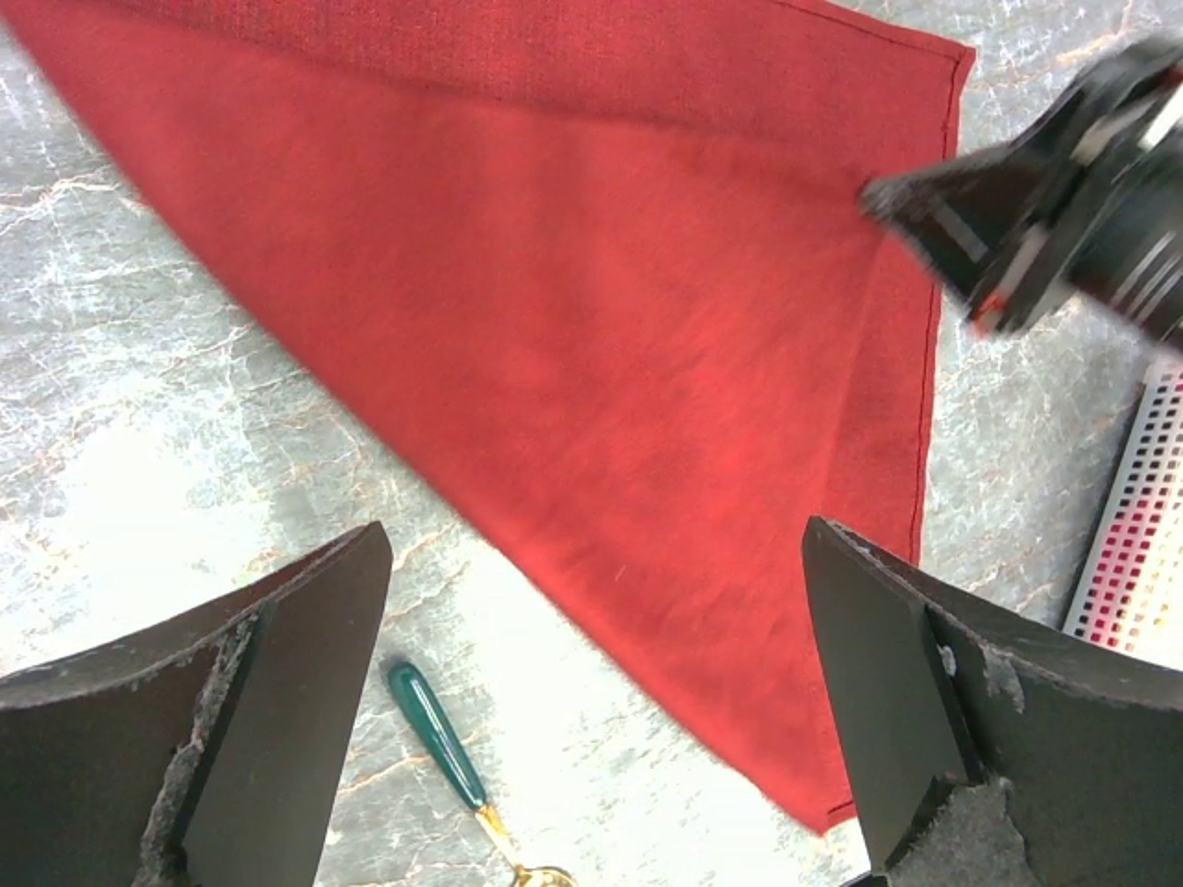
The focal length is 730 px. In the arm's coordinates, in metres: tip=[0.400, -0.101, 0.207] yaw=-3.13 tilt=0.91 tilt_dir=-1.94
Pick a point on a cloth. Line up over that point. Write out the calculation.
Cloth: pixel (561, 235)
Going straight down, the gripper lands at: (413, 466)
Gap right in the image ≈ 0.071 m
Gap up in the image ≈ 0.108 m
Image right, in the arm's axes = (cos(yaw), sin(yaw)) = (cos(-3.13), sin(-3.13)) = (-1.000, -0.012)
Image up, in the arm's axes = (-sin(yaw), cos(yaw)) = (0.012, -1.000)
Move = gap right × image right + gap up × image up = 0.071 × (-1.000, -0.012) + 0.108 × (0.012, -1.000) = (-0.070, -0.109) m
Goal = tip + move = (0.400, -0.101) + (-0.070, -0.109) = (0.330, -0.210) m
Length of the move = √((-0.070)² + (-0.109)²) = 0.130 m
Lined up before the move (within 0.02 m)? 0.130 ≥ 0.02, so no
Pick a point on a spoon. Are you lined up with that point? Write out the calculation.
Spoon: pixel (409, 684)
Going straight down, the gripper lands at: (413, 466)
Gap right in the image ≈ -0.005 m
Gap up in the image ≈ -0.098 m
Image right, in the arm's axes = (cos(yaw), sin(yaw)) = (cos(-3.13), sin(-3.13)) = (-1.000, -0.012)
Image up, in the arm's axes = (-sin(yaw), cos(yaw)) = (0.012, -1.000)
Move = gap right × image right + gap up × image up = -0.005 × (-1.000, -0.012) + (-0.098) × (0.012, -1.000) = (0.004, 0.098) m
Goal = tip + move = (0.400, -0.101) + (0.004, 0.098) = (0.404, -0.003) m
Length of the move = √(0.004² + 0.098²) = 0.098 m
Lined up (within 0.02 m)? 0.098 ≥ 0.02, so no
